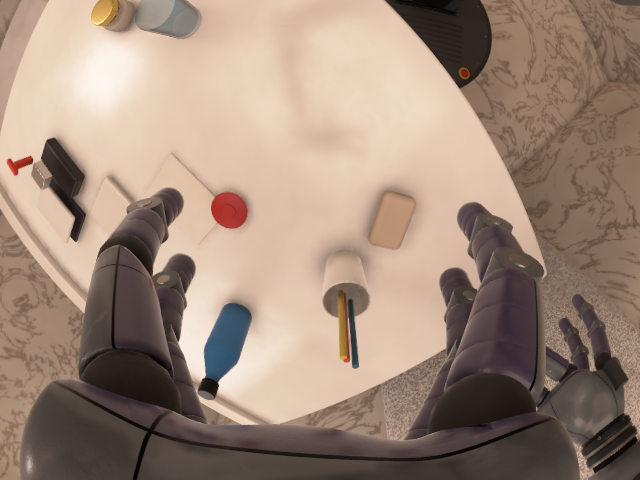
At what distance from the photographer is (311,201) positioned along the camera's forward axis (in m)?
0.42

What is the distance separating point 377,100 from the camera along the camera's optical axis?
349mm

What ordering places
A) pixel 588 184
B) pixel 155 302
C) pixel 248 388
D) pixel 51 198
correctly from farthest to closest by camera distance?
pixel 588 184
pixel 248 388
pixel 51 198
pixel 155 302

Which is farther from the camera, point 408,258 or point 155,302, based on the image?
point 408,258

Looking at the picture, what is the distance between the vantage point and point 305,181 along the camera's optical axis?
1.337 ft

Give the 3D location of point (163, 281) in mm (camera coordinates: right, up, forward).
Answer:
(-85, -23, 132)

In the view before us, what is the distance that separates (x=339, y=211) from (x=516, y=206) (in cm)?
32.5

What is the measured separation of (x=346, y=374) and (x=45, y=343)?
1696 millimetres

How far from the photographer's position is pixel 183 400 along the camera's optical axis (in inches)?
2.95

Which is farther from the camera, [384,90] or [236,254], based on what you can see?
[236,254]

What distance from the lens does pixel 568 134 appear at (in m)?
1.00

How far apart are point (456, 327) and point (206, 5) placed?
488mm

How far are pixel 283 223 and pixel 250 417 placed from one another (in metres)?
0.67

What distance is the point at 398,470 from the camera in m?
0.02

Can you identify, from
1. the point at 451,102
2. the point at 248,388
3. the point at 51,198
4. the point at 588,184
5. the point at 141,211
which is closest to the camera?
the point at 141,211

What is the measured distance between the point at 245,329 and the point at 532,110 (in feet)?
5.41

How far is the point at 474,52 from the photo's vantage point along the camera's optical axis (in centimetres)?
77.1

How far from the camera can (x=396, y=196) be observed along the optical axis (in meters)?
0.39

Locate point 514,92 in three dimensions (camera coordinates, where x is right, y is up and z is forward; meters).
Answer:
(1.004, 0.761, 1.027)

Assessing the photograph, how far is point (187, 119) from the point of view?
1.198ft

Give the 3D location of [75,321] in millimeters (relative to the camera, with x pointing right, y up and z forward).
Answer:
(-1534, -511, 1190)

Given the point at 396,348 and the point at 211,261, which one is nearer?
the point at 211,261

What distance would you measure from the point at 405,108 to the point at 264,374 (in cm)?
64.8
